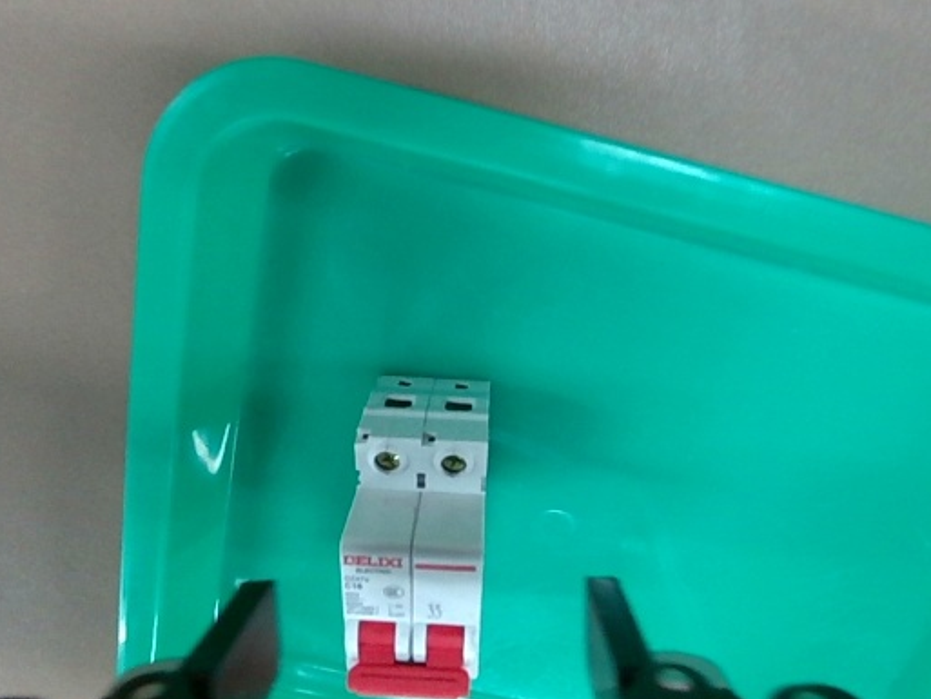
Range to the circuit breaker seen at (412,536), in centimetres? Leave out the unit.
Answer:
17.4
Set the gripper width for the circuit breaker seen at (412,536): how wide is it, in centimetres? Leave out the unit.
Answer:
3.5
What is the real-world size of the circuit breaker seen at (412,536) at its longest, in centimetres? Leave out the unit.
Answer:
8.9
